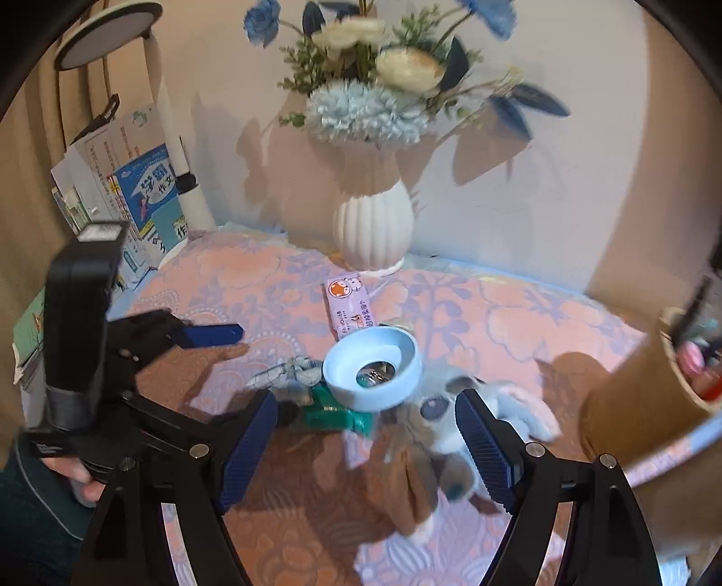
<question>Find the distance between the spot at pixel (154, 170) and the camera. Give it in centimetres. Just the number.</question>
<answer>31.6</answer>
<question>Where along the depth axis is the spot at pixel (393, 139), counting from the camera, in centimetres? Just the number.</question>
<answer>18.5</answer>
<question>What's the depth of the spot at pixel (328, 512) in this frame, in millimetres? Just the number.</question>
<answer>157</answer>
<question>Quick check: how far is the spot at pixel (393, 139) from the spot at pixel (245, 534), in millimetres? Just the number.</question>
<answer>317</answer>
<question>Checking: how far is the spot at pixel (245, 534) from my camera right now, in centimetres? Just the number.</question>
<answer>14.2</answer>
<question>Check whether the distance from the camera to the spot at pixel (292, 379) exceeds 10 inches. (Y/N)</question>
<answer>N.</answer>
